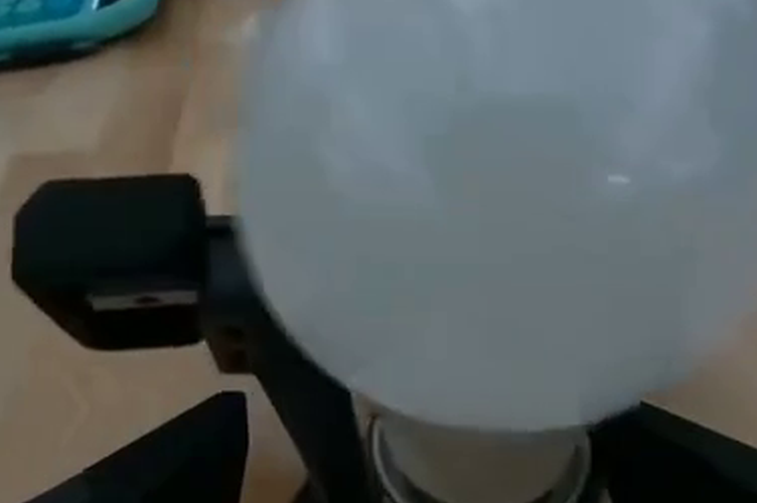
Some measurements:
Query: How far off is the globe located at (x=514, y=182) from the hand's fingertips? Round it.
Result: 6 cm.
